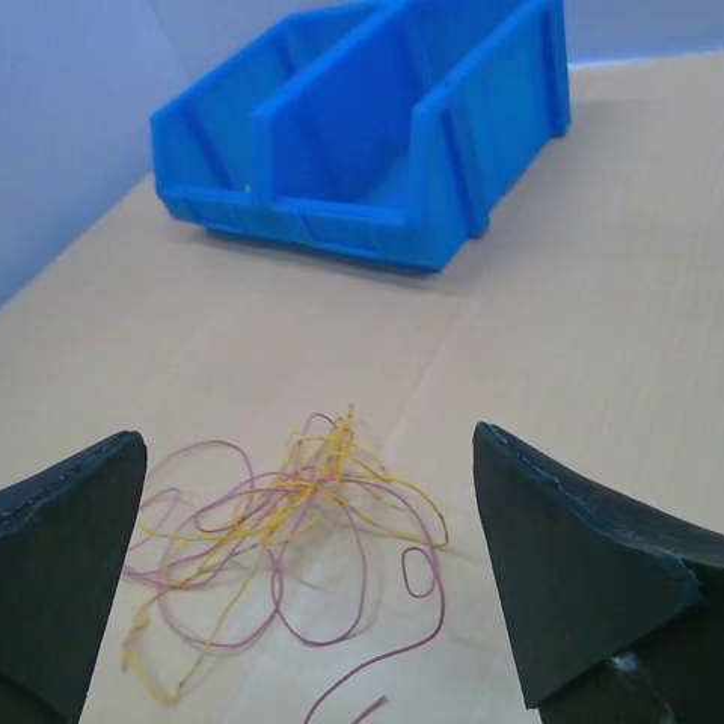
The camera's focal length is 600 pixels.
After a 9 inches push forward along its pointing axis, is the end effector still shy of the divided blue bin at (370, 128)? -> Yep
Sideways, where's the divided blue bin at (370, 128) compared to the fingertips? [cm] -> right 5
